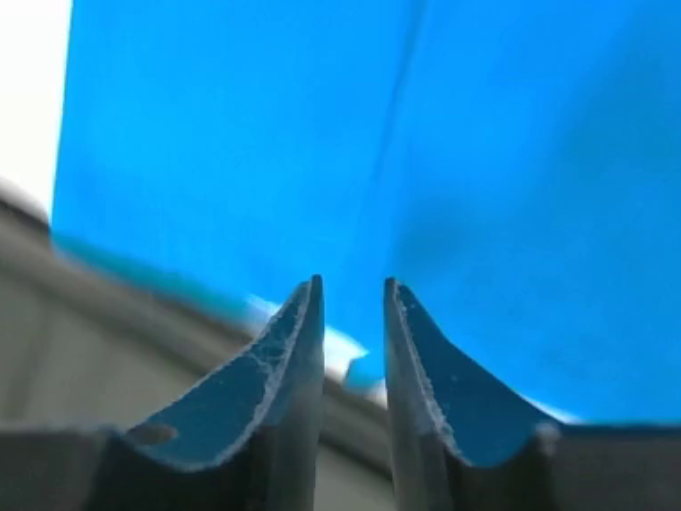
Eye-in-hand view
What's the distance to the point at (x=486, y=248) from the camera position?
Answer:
approximately 0.183 metres
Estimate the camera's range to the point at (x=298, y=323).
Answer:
approximately 0.119 metres
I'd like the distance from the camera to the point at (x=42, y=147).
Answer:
approximately 0.223 metres
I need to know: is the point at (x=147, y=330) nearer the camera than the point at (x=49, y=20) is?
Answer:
nope
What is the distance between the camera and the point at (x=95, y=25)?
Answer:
approximately 0.198 metres
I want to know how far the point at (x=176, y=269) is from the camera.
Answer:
approximately 0.223 metres
